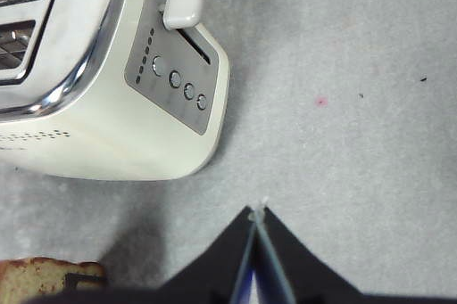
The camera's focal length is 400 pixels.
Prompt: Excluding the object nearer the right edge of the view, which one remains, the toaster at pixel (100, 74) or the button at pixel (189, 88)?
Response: The toaster.

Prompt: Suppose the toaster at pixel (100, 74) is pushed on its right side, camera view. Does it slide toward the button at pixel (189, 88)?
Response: No.

